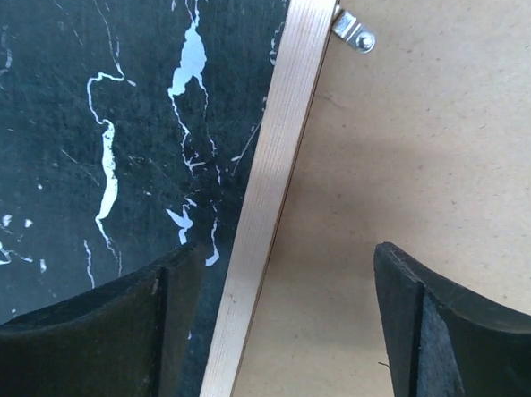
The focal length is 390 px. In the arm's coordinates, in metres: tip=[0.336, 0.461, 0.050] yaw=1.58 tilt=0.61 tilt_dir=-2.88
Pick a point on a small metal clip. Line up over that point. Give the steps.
Small metal clip: at (349, 29)
Going straight down, the gripper lands at: (295, 234)
Offset right in the picture ≈ 0.021 m
Offset up in the picture ≈ 0.080 m
Picture right, in the arm's axes = (cos(yaw), sin(yaw)) = (cos(1.58), sin(1.58)) = (-0.009, 1.000)
Picture up, in the arm's axes = (-sin(yaw), cos(yaw)) = (-1.000, -0.009)
Move = offset right · picture right + offset up · picture up = 0.021 · (-0.009, 1.000) + 0.080 · (-1.000, -0.009) = (-0.080, 0.020) m
New position = tip + move = (0.336, 0.461) + (-0.080, 0.020) = (0.256, 0.481) m
Distance to move = √((-0.080)² + 0.020²) = 0.082 m
Lined up already (within 0.02 m)? 0.082 ≥ 0.02, so no
